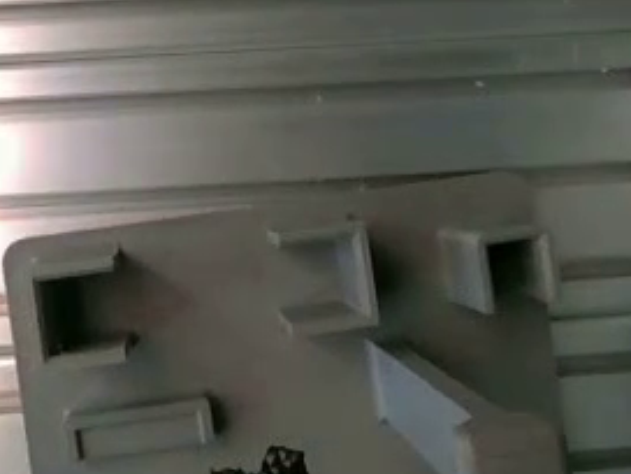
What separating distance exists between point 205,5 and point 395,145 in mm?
98

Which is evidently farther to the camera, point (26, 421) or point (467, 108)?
point (467, 108)

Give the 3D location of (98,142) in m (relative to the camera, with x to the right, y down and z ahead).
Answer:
(-0.089, -0.038, 0.369)

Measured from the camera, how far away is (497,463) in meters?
0.249

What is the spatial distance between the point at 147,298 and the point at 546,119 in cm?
18.2

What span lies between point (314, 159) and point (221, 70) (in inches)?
2.08

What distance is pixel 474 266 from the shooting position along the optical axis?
356mm

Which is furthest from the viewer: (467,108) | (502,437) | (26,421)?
(467,108)

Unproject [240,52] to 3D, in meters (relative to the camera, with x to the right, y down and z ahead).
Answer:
(-0.031, -0.076, 0.376)

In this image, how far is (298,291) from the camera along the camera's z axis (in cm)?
37.8

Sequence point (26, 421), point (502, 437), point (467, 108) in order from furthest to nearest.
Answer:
point (467, 108) > point (26, 421) > point (502, 437)

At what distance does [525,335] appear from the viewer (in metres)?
0.396

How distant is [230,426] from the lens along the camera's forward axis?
37.7 cm

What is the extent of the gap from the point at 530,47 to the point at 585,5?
3.0 cm

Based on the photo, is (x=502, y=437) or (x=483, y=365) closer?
(x=502, y=437)

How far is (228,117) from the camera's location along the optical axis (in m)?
0.376

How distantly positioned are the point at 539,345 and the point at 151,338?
15.9 centimetres

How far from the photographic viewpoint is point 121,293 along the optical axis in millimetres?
368

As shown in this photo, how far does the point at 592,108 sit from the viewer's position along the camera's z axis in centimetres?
40.0

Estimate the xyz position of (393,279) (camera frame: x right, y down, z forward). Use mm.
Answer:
(31, 17, 385)

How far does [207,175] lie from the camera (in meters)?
0.376

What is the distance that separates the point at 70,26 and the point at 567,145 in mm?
213
